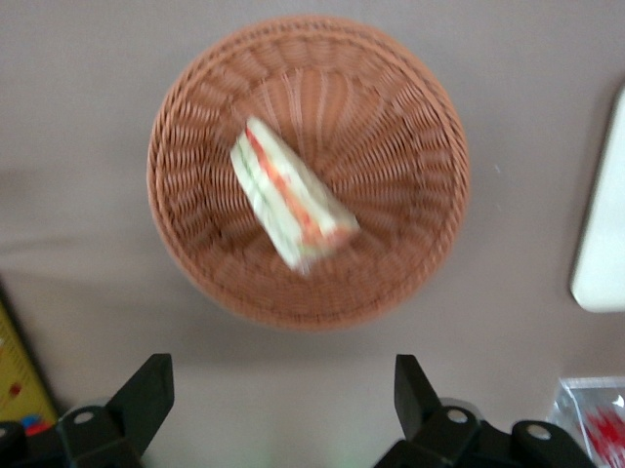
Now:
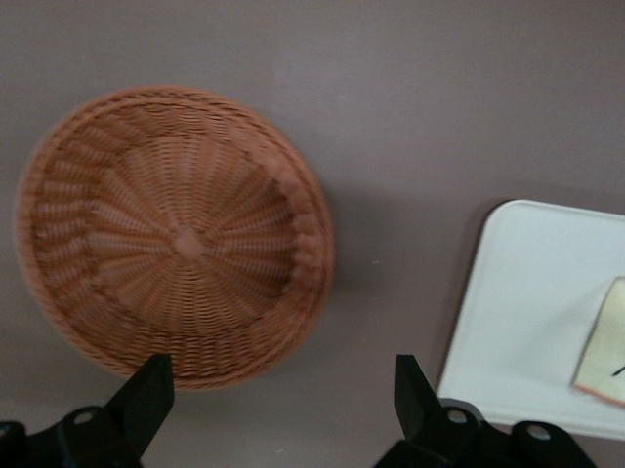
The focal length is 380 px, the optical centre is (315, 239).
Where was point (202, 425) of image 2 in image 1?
[341, 359]
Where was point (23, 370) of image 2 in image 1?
[171, 338]
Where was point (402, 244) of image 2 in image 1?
[524, 143]
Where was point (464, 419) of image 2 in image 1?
on the gripper
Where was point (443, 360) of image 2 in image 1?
[574, 255]
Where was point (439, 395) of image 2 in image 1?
[572, 290]
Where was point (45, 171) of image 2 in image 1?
[165, 141]
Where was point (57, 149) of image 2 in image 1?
[173, 115]
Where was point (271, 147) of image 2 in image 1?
[393, 63]
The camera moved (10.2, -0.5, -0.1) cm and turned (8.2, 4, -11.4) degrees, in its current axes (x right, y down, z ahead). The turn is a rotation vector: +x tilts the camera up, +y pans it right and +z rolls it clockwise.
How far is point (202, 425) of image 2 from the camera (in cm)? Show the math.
Same point in image 1: (341, 359)
Lens distortion: small
Without the rotation = (341, 359) rotated by (-8.2, -4, 11.4) degrees = (284, 422)
Shift in x = 284 - 202 = 82 px
Pixels from centre = 284 - 315 = -31 px
Depth = (focal length * move right - pixels from centre * move ahead) / shift = (380 * 10.2 - (-31) * (-0.1)) / 82 = (3876 - 3.1) / 82 = 3872.9 / 82 = 47.2 cm
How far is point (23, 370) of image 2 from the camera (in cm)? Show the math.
Same point in image 1: (171, 338)
Lens distortion: small
Without the rotation = (171, 338) rotated by (-8.2, -4, 11.4) degrees = (109, 366)
Shift in x = 109 - 23 = 86 px
Pixels from centre = 109 - 315 = -206 px
Depth = (focal length * move right - pixels from centre * move ahead) / shift = (380 * 10.2 - (-206) * (-0.1)) / 86 = (3876 - 20.6) / 86 = 3855.4 / 86 = 44.8 cm
